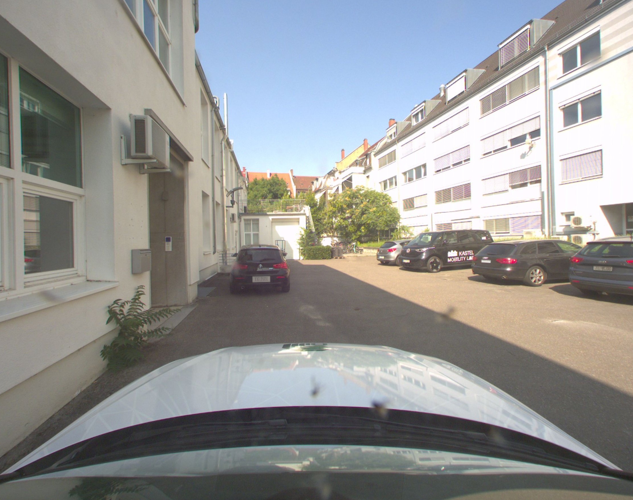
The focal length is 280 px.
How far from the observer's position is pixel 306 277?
11.2m

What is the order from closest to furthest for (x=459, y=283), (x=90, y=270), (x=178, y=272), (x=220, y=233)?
(x=90, y=270) → (x=178, y=272) → (x=459, y=283) → (x=220, y=233)

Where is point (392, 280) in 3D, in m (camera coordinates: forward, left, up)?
(10.51, -2.79, -1.10)

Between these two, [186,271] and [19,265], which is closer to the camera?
[19,265]

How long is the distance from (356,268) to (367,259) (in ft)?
20.8

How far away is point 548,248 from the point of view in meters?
9.49

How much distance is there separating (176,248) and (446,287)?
7.83 meters

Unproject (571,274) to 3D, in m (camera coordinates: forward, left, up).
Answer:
(7.26, -6.33, -0.58)

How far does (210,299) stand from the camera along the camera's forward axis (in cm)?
693

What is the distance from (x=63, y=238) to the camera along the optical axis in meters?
3.17

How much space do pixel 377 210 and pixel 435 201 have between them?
5.52m

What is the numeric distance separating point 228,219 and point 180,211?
1089 cm

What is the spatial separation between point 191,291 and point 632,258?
9.79 meters

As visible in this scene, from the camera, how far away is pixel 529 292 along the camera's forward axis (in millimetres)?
7949

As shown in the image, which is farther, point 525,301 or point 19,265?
point 525,301

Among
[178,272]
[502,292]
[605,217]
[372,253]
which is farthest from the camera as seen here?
[372,253]

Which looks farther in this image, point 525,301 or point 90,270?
point 525,301

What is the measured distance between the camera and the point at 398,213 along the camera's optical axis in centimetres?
3195

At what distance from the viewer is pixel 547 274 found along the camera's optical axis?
897 cm

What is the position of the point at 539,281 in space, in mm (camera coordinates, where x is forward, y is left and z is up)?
(8860, -6776, -940)

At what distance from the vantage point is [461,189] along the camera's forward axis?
27.8 metres

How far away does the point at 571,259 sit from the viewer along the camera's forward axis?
7229 mm

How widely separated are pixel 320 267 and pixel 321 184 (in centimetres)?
4086
